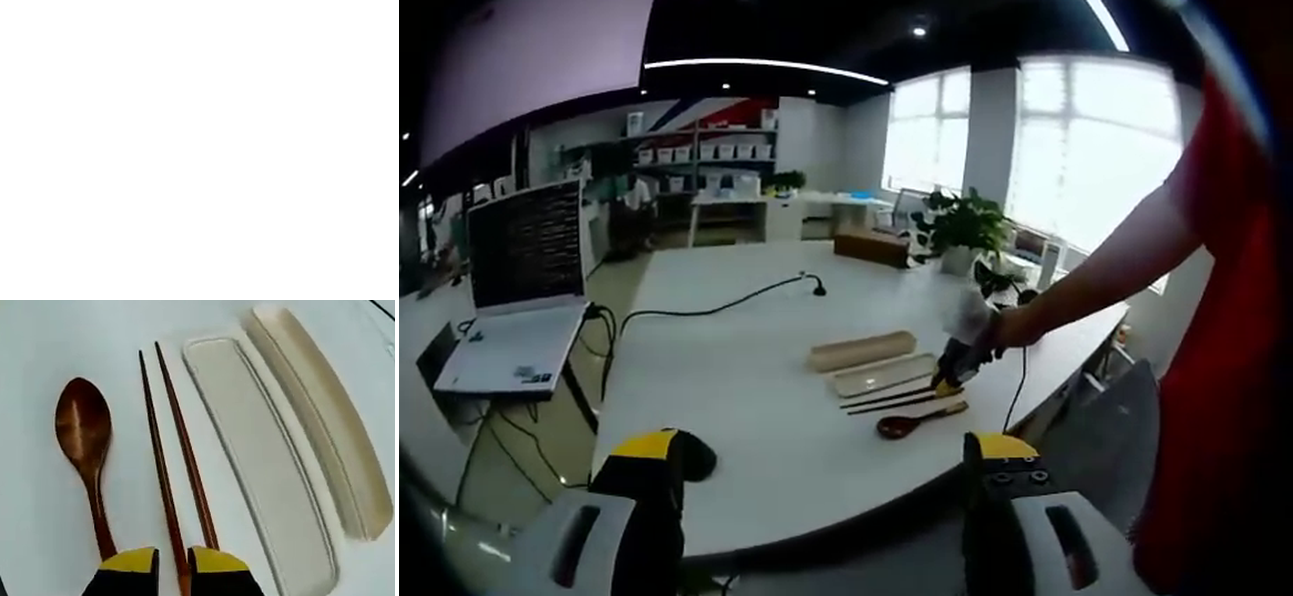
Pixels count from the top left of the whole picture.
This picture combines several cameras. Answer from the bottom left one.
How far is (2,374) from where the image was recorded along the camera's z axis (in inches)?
6.10

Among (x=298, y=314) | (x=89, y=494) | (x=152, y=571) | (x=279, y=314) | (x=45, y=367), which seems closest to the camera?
(x=152, y=571)

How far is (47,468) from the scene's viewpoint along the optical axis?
0.142m

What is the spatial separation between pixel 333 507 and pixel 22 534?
246 millimetres

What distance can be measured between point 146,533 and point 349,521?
0.570 ft

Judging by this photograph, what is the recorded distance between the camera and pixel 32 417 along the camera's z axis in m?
0.150

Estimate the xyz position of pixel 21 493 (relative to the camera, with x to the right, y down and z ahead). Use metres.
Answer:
(-0.125, 0.034, 0.132)

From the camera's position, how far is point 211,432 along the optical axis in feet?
0.569

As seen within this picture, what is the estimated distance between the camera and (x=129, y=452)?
0.158 m

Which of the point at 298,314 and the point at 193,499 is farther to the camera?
the point at 298,314

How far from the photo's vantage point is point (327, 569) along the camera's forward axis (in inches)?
6.19

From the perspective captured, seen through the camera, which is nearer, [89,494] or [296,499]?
[89,494]

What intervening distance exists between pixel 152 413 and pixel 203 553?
0.106 metres

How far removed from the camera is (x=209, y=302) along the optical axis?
0.223 meters

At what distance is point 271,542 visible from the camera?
15.6cm

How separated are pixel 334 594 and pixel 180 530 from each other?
0.156 m

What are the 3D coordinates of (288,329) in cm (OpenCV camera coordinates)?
(9.9, -12.2, 21.1)
